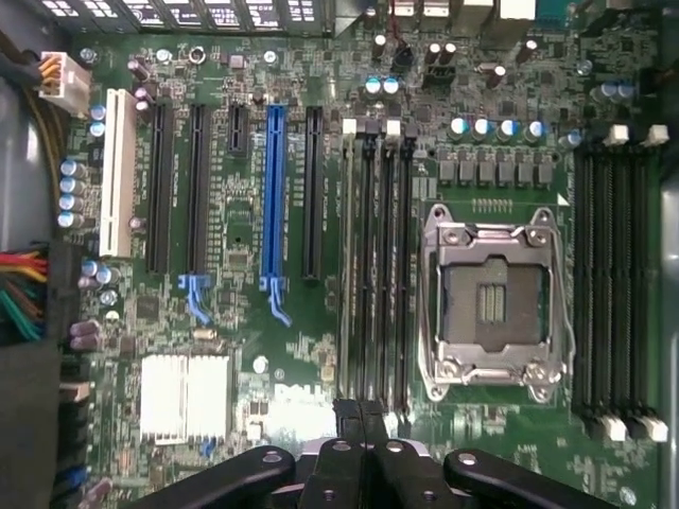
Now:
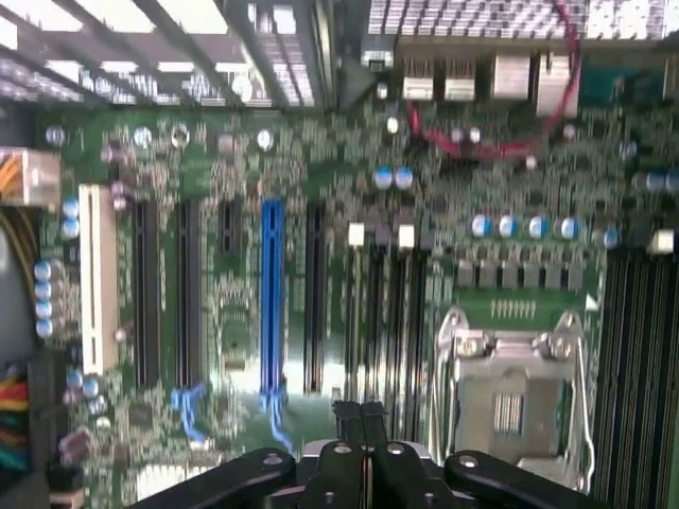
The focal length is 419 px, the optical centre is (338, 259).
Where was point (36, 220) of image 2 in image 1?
[66, 127]
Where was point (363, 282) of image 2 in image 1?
[355, 179]
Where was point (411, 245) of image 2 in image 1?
[398, 134]
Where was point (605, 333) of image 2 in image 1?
[577, 229]
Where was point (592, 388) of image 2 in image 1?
[569, 279]
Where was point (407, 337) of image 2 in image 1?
[397, 230]
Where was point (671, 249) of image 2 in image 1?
[626, 139]
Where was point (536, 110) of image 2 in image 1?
[500, 16]
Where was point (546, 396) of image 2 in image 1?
[527, 284]
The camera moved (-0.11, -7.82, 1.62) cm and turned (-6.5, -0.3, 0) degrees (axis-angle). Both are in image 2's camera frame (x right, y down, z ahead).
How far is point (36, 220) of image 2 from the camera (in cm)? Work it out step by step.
Match in image 1: (66, 127)
Lens distortion: small
With the camera's turn undone = (66, 127) rotated by (6.5, 0.3, 0) degrees = (57, 73)
Disparity in y = 73 - 220 = -147 px
Pixels from centre = 73 - 259 = -186 px
Depth = (focal length · move down - pixels from centre · move ahead) / disparity = (419 · (-7.82) - (-186) · 1.62) / (-147) = (-3276.58 - (-301.32)) / (-147) = -2975.26 / (-147) = 20.2 cm
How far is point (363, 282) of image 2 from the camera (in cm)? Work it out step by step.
Match in image 1: (355, 179)
Lens distortion: small
With the camera's turn undone = (355, 179) rotated by (6.5, 0.3, 0) degrees = (358, 128)
Disparity in y = 128 - 282 = -154 px
Pixels from centre = 128 - 259 = -131 px
Depth = (focal length · move down - pixels from centre · move ahead) / disparity = (419 · (-7.82) - (-131) · 1.62) / (-154) = (-3276.58 - (-212.22)) / (-154) = -3064.36 / (-154) = 19.9 cm
